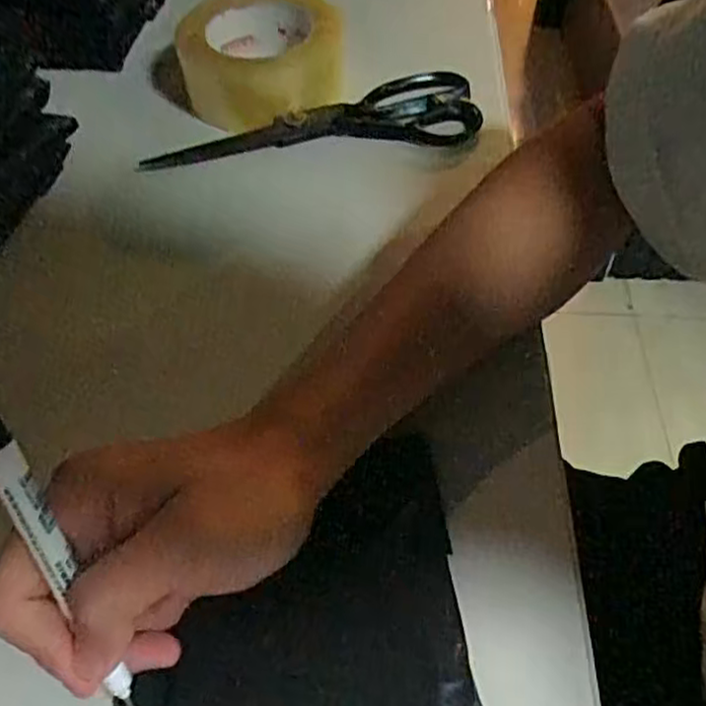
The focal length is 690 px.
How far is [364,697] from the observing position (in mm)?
245

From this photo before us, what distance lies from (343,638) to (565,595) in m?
0.093

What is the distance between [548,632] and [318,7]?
1.424 ft

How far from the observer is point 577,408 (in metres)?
1.260

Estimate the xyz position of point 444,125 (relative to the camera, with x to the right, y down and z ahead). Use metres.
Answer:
(0.063, -0.157, 0.474)

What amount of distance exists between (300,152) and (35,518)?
13.04 inches

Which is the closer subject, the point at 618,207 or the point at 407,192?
the point at 618,207

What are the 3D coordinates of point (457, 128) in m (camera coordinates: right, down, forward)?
(0.072, -0.155, 0.474)

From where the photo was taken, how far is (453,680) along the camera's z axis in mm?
246

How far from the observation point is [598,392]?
124.5 centimetres

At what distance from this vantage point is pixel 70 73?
1.698ft

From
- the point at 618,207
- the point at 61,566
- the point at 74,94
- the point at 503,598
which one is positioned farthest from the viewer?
the point at 74,94

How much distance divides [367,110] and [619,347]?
86.0cm

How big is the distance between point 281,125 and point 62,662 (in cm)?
35.8

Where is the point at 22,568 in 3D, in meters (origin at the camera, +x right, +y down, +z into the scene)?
(-0.103, 0.067, 0.214)

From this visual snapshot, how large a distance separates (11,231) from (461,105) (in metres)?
0.310

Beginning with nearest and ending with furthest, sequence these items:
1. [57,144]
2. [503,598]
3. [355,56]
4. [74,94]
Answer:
[503,598] < [57,144] < [74,94] < [355,56]

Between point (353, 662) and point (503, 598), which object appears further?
point (503, 598)

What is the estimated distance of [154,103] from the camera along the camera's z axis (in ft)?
1.674

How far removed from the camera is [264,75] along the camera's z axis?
47.3 centimetres

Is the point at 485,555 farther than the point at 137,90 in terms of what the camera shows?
No

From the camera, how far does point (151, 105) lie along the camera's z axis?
0.510 m

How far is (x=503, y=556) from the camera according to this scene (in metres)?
0.291
